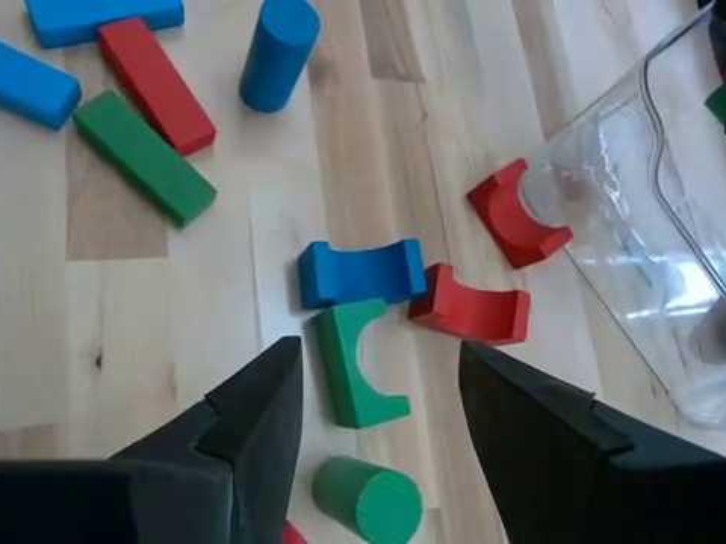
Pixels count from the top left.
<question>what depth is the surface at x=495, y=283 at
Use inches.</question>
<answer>12.4 inches</answer>
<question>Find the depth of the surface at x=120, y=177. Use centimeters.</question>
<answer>24.4 centimeters</answer>
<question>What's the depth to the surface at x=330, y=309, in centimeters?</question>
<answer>24.0 centimeters</answer>
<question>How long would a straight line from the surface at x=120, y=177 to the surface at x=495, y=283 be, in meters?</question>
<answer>0.226 meters</answer>
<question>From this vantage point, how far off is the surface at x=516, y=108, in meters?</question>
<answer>0.358 meters</answer>
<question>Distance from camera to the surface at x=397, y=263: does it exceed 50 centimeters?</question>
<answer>No</answer>
